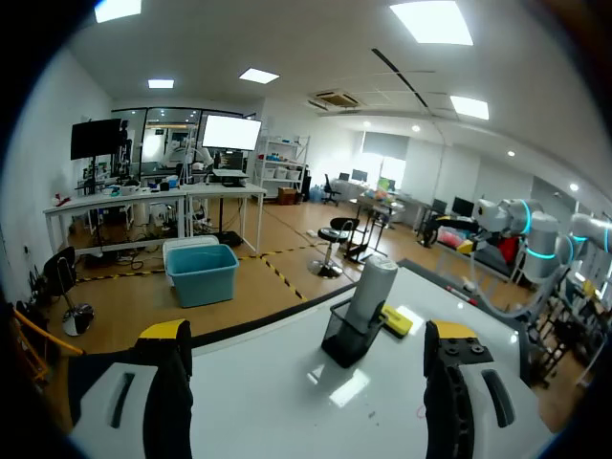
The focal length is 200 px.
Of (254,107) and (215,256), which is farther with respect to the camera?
(254,107)

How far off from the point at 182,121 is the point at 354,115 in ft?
14.498

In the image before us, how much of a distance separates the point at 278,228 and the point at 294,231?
0.850ft

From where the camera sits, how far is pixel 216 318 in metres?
1.247

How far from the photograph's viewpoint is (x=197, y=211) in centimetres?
287.4

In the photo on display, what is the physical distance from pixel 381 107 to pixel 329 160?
2288mm

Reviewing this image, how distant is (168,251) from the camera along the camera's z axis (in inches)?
51.65

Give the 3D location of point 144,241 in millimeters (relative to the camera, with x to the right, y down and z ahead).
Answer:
(-1791, 51, 1645)

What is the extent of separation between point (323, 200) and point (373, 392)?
5535mm

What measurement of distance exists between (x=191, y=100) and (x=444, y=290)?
607.2 centimetres

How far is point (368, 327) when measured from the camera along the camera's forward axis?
0.932 ft

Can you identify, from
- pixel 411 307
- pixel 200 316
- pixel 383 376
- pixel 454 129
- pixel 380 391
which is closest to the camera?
pixel 380 391

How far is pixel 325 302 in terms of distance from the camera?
47.4cm

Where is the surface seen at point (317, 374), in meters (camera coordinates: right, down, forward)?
(0.012, 0.230, 0.282)

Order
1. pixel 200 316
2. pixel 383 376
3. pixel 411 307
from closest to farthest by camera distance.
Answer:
pixel 383 376 < pixel 411 307 < pixel 200 316

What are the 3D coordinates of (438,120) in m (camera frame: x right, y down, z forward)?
(2.410, -2.188, 2.795)

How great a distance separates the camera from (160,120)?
3.468m

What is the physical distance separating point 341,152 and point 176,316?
5.683 m

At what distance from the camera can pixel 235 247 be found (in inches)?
90.87

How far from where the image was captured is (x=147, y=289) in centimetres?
125.0

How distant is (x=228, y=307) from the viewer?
1.386 metres

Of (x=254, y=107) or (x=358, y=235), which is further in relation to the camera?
(x=254, y=107)

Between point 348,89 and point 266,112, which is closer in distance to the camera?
point 348,89
